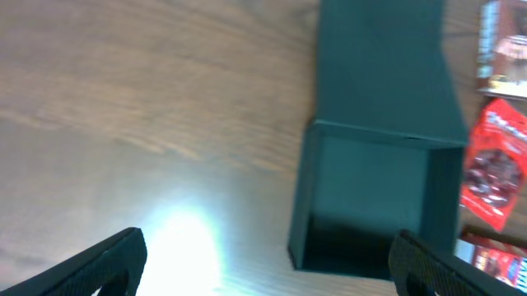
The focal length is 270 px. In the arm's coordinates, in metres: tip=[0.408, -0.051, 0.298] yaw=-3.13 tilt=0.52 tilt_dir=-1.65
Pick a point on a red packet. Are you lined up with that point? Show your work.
Red packet: pixel (496, 152)
Spot straight below the gripper: (252, 183)
Error right in the image ≈ 0.353 m
Error up in the image ≈ 0.050 m
Image right, in the arm's axes = (cos(yaw), sin(yaw)) = (cos(-3.13), sin(-3.13)) = (-1.000, -0.012)
Image up, in the arm's axes = (-sin(yaw), cos(yaw)) = (0.012, -1.000)
Move = error right × image right + error up × image up = 0.353 × (-1.000, -0.012) + 0.050 × (0.012, -1.000) = (-0.352, -0.054) m
New position = tip + move = (0.408, -0.051) + (-0.352, -0.054) = (0.056, -0.105) m
Length of the move = √((-0.352)² + (-0.054)²) = 0.356 m
Lined up (within 0.02 m)? 0.356 ≥ 0.02, so no
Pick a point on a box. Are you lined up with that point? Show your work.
Box: pixel (380, 169)
Spot straight below the gripper: (252, 183)
Error right in the image ≈ 0.193 m
Error up in the image ≈ 0.023 m
Image right, in the arm's axes = (cos(yaw), sin(yaw)) = (cos(-3.13), sin(-3.13)) = (-1.000, -0.012)
Image up, in the arm's axes = (-sin(yaw), cos(yaw)) = (0.012, -1.000)
Move = error right × image right + error up × image up = 0.193 × (-1.000, -0.012) + 0.023 × (0.012, -1.000) = (-0.193, -0.025) m
New position = tip + move = (0.408, -0.051) + (-0.193, -0.025) = (0.215, -0.076) m
Length of the move = √((-0.193)² + (-0.025)²) = 0.195 m
Lined up (within 0.02 m)? 0.195 ≥ 0.02, so no
